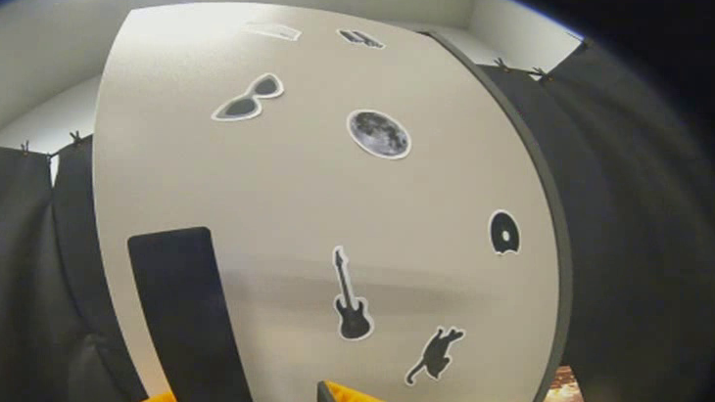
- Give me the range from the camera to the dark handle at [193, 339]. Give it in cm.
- 9.0cm.
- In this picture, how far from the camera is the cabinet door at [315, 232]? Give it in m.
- 0.152m.
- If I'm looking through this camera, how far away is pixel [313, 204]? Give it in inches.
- 6.1in.
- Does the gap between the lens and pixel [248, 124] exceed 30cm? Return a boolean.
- False
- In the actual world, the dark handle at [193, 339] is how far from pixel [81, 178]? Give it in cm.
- 69.0cm.
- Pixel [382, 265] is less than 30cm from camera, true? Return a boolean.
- True
